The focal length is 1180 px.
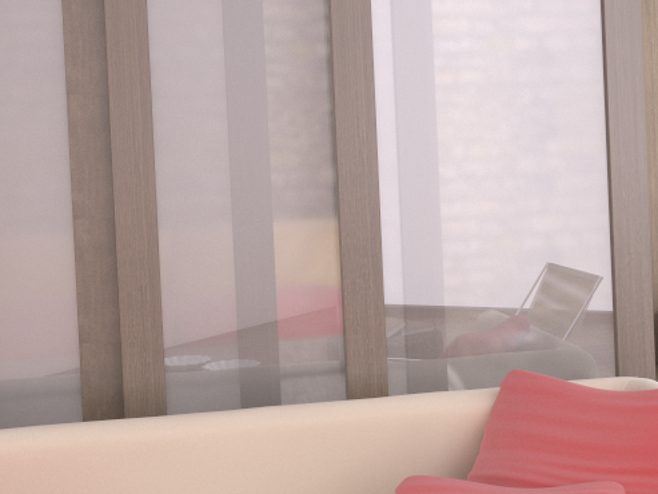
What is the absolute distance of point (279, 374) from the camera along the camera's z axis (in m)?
2.95

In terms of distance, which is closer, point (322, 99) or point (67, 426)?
point (67, 426)

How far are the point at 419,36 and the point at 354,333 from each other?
0.74 metres

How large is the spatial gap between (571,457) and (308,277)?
812mm

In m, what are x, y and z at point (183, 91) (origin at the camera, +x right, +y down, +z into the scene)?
(-0.35, -0.38, 2.86)

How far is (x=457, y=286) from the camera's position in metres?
2.95

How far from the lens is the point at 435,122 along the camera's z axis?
291 centimetres

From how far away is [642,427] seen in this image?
2.43 m

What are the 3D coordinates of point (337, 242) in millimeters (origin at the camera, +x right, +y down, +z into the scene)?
(20, -12, 2945)

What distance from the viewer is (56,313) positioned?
9.51 ft

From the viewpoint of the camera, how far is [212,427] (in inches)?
104

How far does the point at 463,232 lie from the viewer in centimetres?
294

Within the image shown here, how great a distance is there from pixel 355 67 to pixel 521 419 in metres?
0.92

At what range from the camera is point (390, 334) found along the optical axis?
2.93 metres

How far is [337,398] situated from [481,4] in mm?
1044

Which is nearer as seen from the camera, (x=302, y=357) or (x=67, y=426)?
(x=67, y=426)

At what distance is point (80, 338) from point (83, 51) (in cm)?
69

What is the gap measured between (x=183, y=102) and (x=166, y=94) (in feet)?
0.15

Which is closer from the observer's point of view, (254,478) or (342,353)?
(254,478)

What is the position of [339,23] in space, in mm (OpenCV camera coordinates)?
(26, -542, 2842)

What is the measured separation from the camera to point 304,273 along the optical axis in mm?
2938
